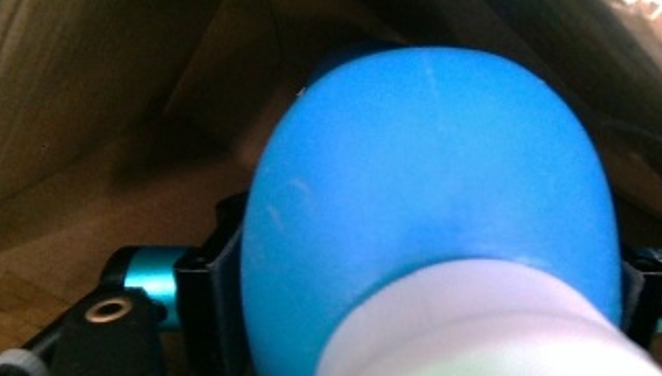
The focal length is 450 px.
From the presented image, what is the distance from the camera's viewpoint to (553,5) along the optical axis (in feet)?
0.21

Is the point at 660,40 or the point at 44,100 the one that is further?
the point at 44,100

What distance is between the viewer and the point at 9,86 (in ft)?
0.24

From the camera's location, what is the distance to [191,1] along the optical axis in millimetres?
150

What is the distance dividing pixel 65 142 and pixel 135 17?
35 millimetres

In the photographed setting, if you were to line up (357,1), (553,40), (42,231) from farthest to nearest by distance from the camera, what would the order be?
(357,1)
(42,231)
(553,40)

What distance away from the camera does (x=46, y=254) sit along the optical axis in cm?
9.2

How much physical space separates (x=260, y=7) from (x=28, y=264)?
0.15 m

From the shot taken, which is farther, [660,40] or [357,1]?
[357,1]

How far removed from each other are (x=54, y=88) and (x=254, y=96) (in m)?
0.12

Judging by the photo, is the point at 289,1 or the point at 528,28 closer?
the point at 528,28

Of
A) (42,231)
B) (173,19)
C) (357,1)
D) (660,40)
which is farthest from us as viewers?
(357,1)

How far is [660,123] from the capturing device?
6.8 centimetres

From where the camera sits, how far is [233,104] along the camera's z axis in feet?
0.69

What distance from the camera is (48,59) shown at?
3.24 inches

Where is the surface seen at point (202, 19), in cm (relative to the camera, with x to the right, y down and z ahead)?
(-4.9, -6.4, 18.0)

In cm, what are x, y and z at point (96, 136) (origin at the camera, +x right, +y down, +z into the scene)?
(-6.7, -1.5, 13.5)

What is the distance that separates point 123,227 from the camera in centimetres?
11.8

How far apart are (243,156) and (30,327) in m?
0.15

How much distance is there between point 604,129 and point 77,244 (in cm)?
11.6

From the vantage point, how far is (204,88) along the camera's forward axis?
20.8 cm

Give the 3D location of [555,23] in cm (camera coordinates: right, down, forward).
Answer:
(3.5, -2.6, 6.9)
